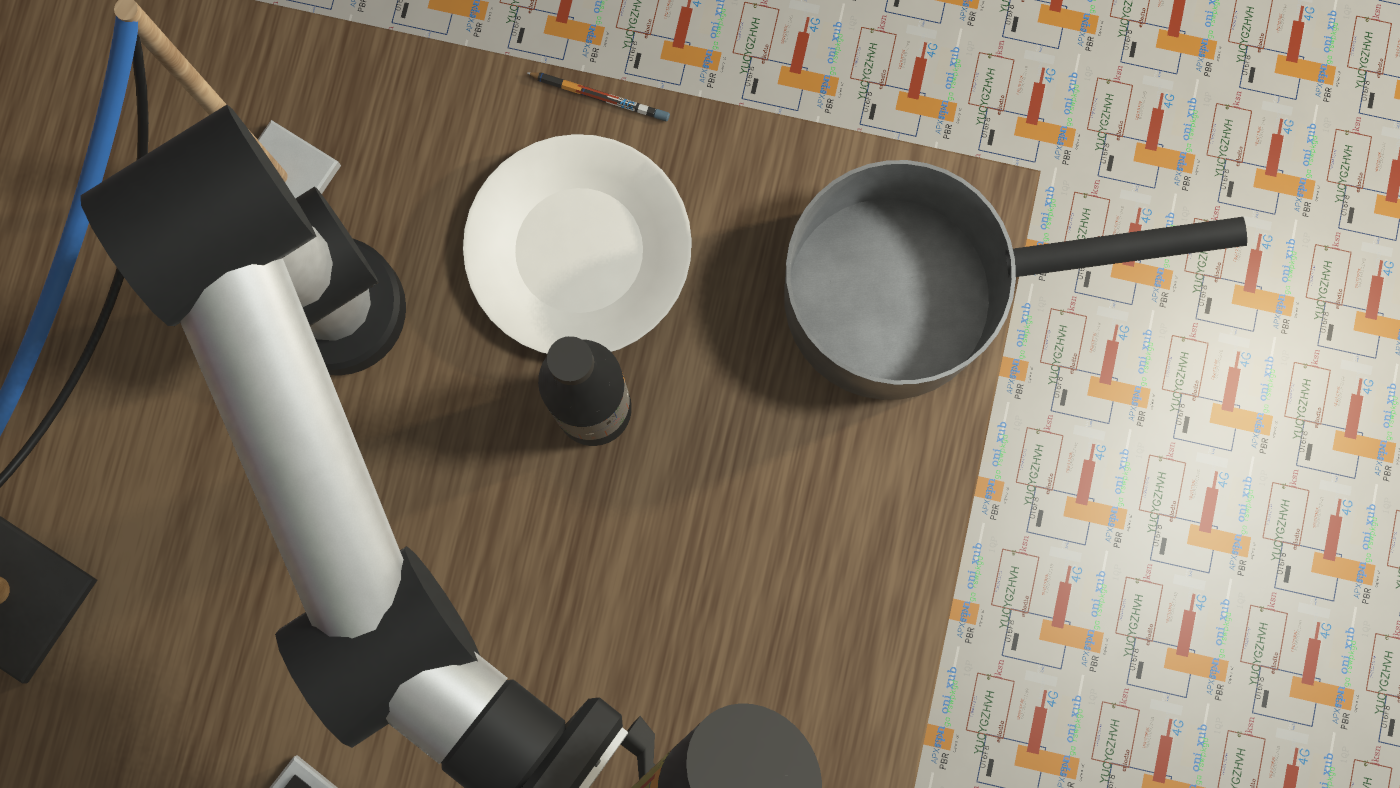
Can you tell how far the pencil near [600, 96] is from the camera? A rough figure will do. About 1.4 meters
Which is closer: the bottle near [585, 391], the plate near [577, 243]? The bottle
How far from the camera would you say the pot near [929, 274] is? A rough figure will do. About 1.4 meters
